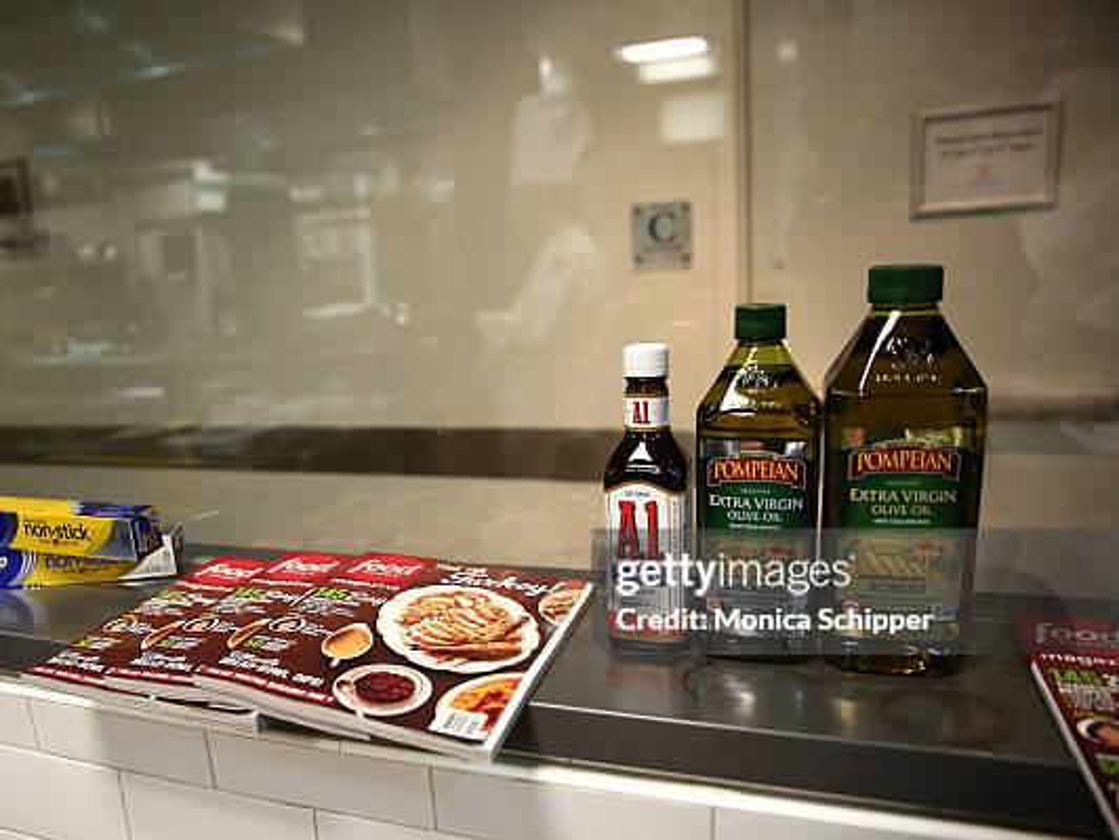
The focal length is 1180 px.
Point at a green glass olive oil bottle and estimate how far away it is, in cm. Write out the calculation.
Location: (901, 476)
Endpoints: (897, 670), (905, 266)
Apparent size = √((905 - 897)² + (670 - 266)²) = 404 px
Actual size ≈ 26.9 cm
Depth = focal length · actual size / apparent size = 1180 · 26.9 / 404 = 78.6 cm
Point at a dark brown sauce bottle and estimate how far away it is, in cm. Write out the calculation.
Location: (646, 502)
Endpoints: (646, 344), (646, 647)
Apparent size = 647 - 344 = 303 px
Actual size ≈ 21.1 cm
Depth = focal length · actual size / apparent size = 1180 · 21.1 / 303 = 82.2 cm
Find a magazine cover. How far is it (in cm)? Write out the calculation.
Location: (409, 651)
Endpoints: (194, 681), (577, 617)
Apparent size = √((577 - 194)² + (681 - 617)²) = 388 px
Actual size ≈ 28.5 cm
Depth = focal length · actual size / apparent size = 1180 · 28.5 / 388 = 86.7 cm
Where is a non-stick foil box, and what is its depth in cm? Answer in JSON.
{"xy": [32, 525], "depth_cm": 109.6}
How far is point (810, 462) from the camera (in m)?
0.80
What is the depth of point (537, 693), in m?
0.83
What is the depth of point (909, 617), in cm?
79.8
